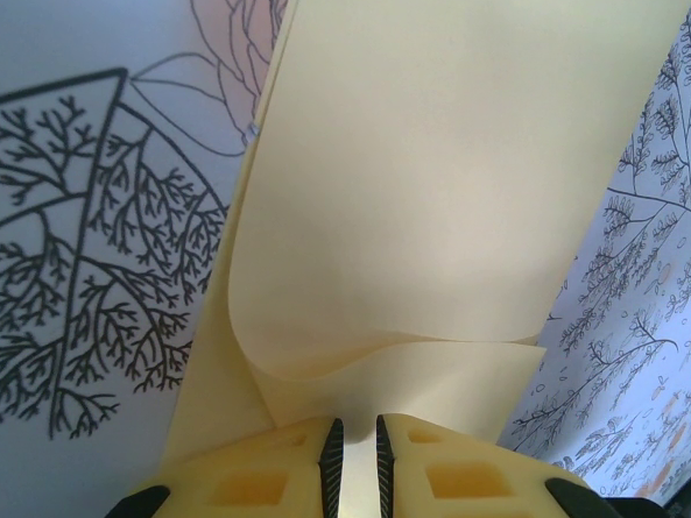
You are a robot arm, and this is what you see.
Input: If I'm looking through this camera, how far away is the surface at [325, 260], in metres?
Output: 0.078 m
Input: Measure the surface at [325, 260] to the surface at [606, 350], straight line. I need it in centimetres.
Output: 14.0 cm
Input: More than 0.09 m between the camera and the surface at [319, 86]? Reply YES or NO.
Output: NO
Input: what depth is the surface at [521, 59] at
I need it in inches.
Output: 3.5 in
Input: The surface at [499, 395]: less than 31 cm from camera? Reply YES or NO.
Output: YES
